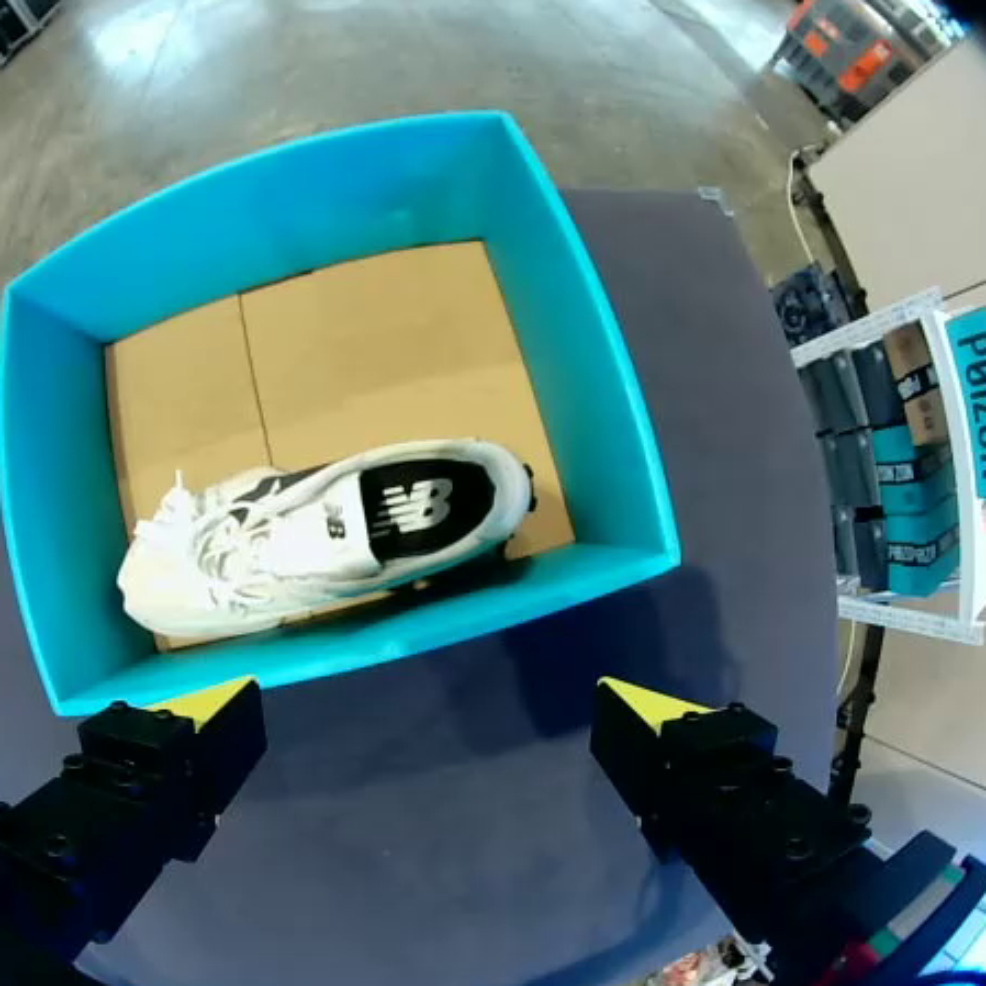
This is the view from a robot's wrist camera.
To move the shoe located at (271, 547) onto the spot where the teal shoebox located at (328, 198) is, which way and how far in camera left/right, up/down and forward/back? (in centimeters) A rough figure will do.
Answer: 2 centimetres to the right, 24 centimetres up and 2 centimetres forward.
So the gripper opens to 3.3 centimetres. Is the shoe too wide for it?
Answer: Yes.
